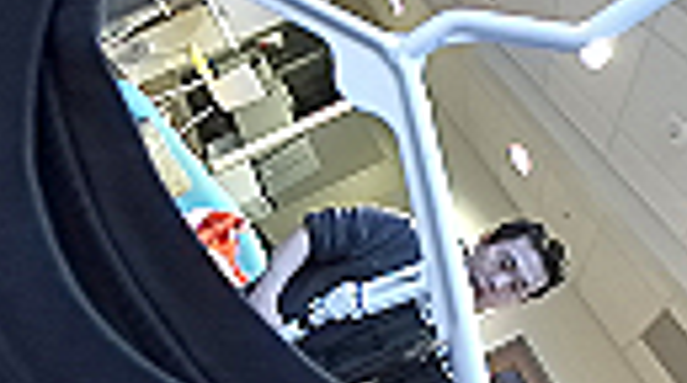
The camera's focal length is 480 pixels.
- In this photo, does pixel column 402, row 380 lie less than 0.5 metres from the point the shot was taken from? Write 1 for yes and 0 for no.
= 0
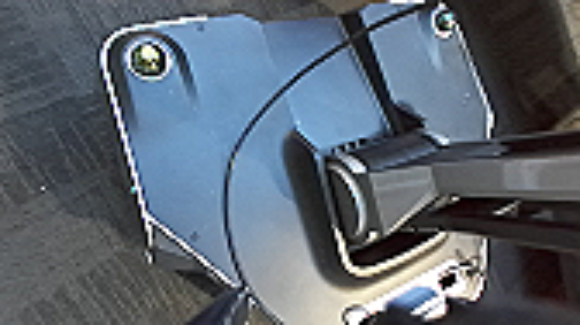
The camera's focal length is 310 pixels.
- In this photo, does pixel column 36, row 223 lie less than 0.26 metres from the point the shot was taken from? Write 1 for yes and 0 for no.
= 0
